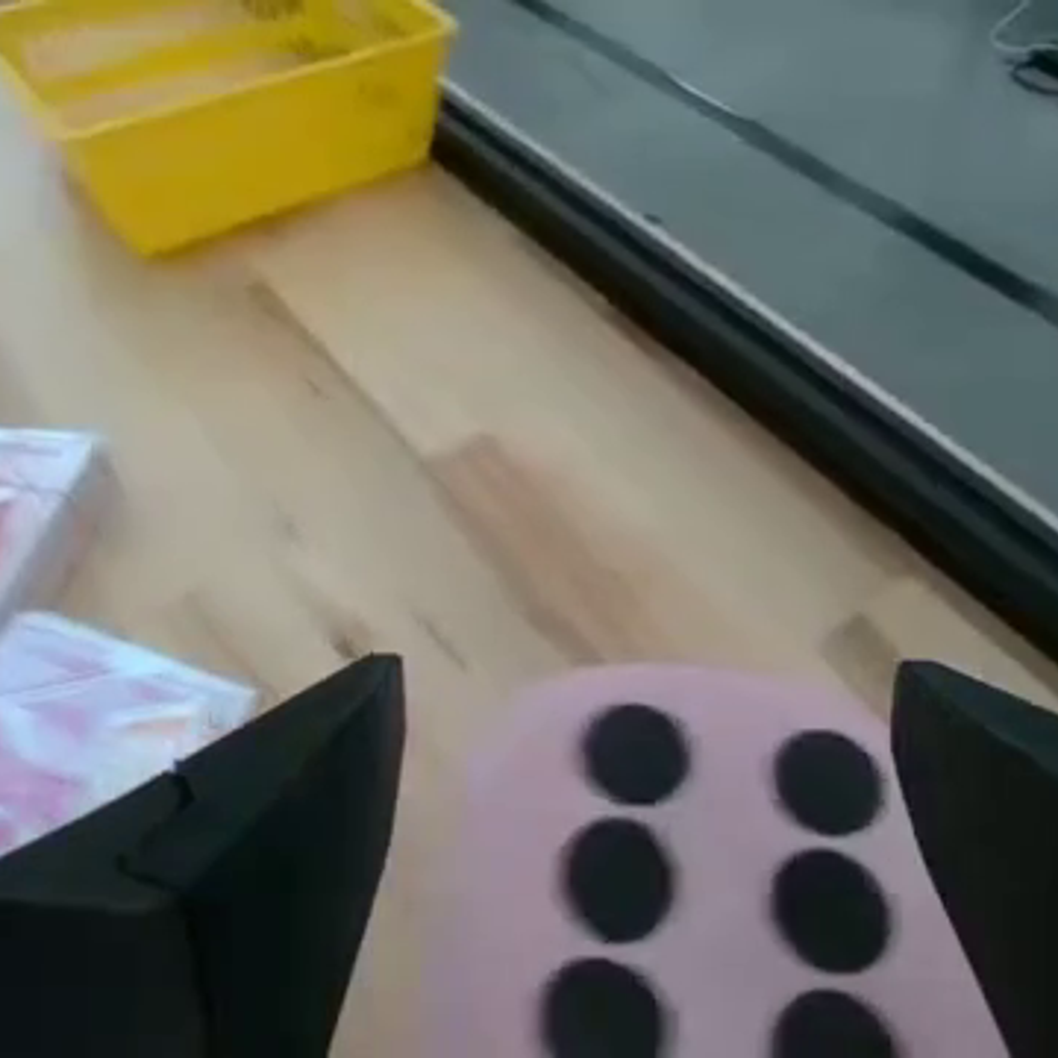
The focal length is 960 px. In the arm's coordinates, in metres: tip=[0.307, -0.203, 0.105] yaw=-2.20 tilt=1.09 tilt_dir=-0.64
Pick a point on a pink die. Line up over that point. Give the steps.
Pink die: pixel (715, 883)
Going straight down, the gripper lands at: (600, 998)
Error right in the image ≈ 0.026 m
Error up in the image ≈ 0.024 m
Image right, in the arm's axes = (cos(yaw), sin(yaw)) = (cos(-2.20), sin(-2.20)) = (-0.589, -0.808)
Image up, in the arm's axes = (-sin(yaw), cos(yaw)) = (0.808, -0.589)
Move = error right * image right + error up * image up = 0.026 * (-0.589, -0.808) + 0.024 * (0.808, -0.589) = (0.004, -0.035) m
Target = tip + move = (0.307, -0.203) + (0.004, -0.035) = (0.311, -0.238) m
Distance to move = sqrt(0.004^2 + (-0.035)^2) = 0.035 m
Lined up already (within 0.02 m)? 0.035 >= 0.02, so no
